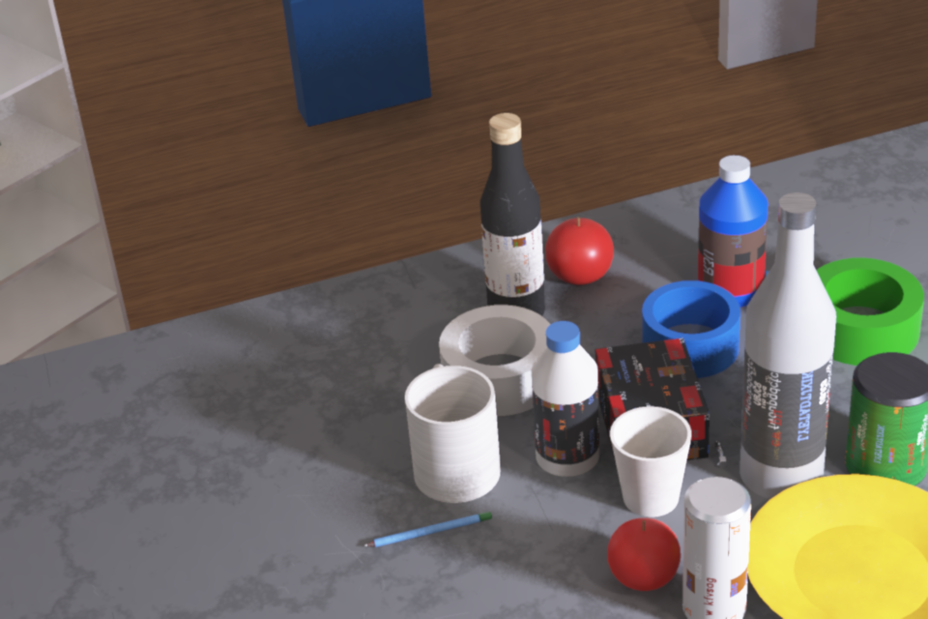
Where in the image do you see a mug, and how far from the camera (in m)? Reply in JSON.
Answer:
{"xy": [452, 447], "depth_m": 1.575}

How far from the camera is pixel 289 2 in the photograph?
375.2 cm

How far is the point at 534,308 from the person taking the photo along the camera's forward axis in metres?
1.809

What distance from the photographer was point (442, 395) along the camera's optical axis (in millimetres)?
1638

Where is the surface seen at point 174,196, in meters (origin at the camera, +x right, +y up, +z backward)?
(-0.620, 0.241, -3.755)

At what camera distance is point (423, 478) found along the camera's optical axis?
5.299 ft

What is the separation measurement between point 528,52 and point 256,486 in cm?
262.7

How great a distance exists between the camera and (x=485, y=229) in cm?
175.8

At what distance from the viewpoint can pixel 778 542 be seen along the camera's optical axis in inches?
60.45

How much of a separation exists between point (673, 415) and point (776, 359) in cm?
12.5

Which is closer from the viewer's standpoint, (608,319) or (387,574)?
(387,574)

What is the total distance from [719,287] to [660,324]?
8.4 centimetres

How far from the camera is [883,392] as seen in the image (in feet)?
5.029

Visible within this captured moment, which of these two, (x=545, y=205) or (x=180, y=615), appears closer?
(x=180, y=615)

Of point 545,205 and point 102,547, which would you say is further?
point 545,205

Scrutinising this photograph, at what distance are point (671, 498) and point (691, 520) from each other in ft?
0.553

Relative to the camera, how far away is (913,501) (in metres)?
1.553

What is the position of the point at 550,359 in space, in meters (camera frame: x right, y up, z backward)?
(0.078, -0.045, -1.572)
